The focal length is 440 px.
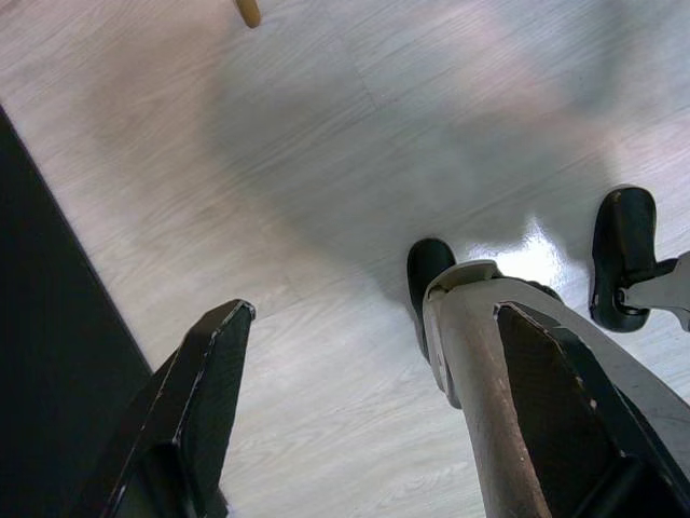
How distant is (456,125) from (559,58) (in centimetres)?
14.9

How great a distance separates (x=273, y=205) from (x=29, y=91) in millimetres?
397

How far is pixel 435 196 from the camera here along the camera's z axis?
23.81 inches

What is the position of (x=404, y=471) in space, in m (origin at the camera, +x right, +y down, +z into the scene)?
(0.086, 0.329, 0.670)

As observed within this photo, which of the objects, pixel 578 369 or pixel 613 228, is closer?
pixel 578 369

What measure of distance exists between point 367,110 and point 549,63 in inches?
9.44

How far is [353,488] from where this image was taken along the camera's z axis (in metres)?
0.68

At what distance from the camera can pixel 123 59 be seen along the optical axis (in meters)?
0.61

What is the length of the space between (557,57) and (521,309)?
570 millimetres

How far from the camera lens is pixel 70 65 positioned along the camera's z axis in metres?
0.62

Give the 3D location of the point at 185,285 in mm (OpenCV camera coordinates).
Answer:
(-242, 43, 652)

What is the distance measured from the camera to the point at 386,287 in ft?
2.05

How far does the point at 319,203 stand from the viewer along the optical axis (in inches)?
24.09

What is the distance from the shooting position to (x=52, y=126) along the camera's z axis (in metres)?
0.64

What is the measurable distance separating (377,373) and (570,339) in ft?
1.90

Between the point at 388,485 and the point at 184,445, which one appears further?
the point at 388,485

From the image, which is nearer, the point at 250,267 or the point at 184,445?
the point at 184,445

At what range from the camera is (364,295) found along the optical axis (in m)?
0.63

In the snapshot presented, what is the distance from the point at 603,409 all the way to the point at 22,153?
78.8 cm

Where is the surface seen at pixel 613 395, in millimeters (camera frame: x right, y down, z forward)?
(45, 23, 73)

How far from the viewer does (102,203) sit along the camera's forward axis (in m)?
0.65
